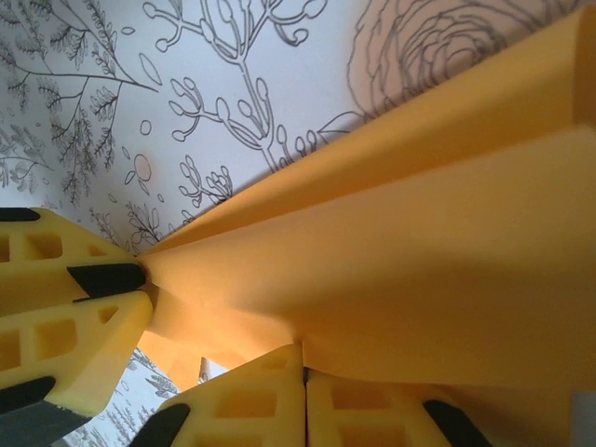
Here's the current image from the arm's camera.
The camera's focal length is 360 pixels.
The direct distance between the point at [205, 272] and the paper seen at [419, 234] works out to 6.2 centimetres.
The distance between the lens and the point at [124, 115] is 11.4 centimetres.
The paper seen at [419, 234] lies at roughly 5.8 centimetres from the camera.
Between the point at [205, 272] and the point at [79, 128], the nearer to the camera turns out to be the point at [205, 272].
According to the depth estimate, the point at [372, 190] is 6.2 centimetres from the camera.
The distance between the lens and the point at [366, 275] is 6.7 centimetres.
